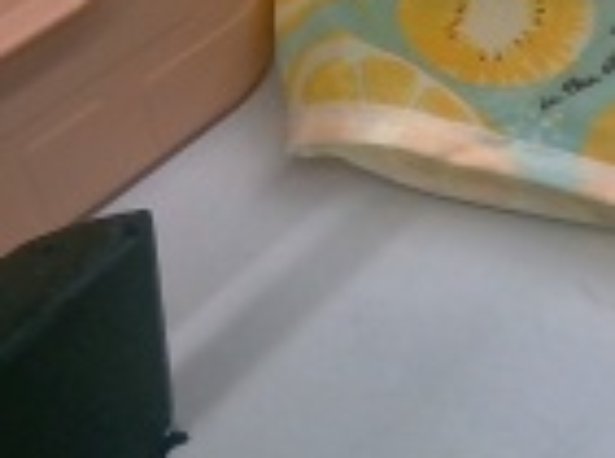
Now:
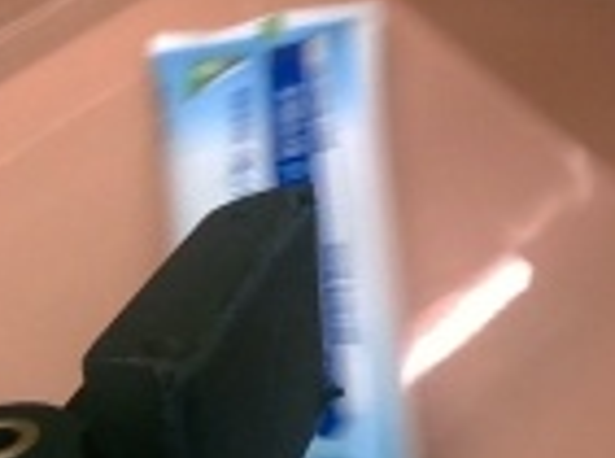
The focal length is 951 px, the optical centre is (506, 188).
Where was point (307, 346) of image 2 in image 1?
on the gripper
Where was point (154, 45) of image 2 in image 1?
out of view
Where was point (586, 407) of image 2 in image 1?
out of view
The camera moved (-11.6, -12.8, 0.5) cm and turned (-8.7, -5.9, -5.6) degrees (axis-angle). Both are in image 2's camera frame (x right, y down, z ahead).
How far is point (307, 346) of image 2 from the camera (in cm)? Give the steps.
Match in image 1: it moves with the camera, so can't triangulate
Estimated depth: about 9.0 cm
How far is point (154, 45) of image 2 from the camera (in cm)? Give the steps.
Match in image 1: out of view, so can't triangulate
Estimated depth: about 25.0 cm
